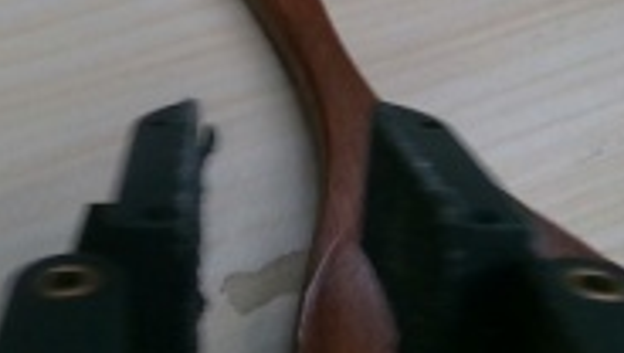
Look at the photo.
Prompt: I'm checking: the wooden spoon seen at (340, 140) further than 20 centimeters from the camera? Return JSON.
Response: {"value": false}

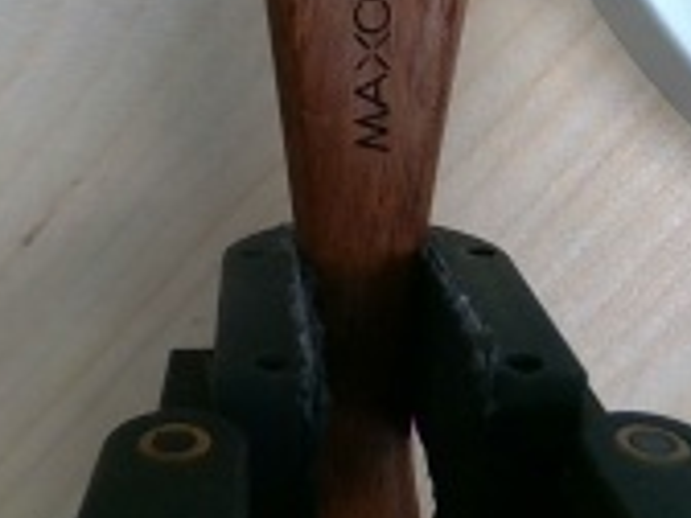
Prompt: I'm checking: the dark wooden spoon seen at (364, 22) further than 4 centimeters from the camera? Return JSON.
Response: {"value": true}

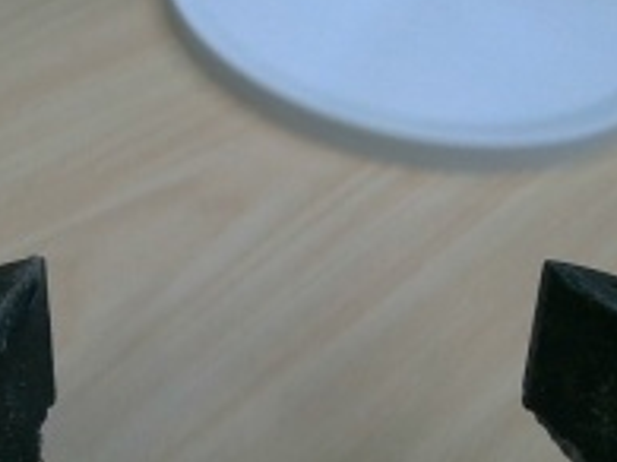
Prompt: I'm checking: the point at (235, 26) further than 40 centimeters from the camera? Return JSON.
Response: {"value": false}

